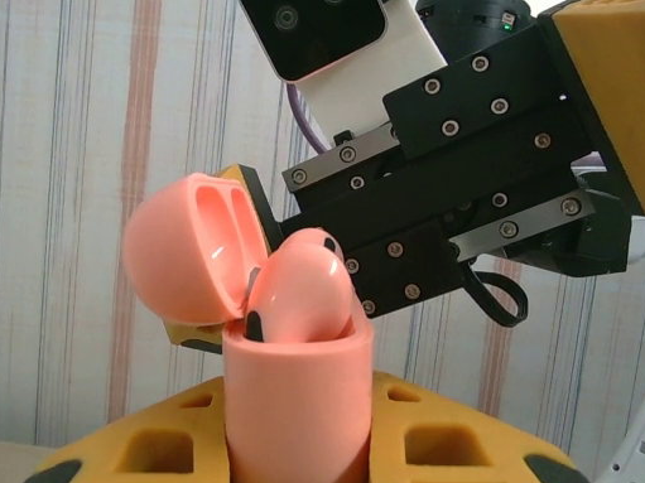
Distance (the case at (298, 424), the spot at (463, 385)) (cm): 70
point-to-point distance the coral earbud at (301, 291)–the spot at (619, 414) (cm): 81
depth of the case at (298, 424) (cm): 6
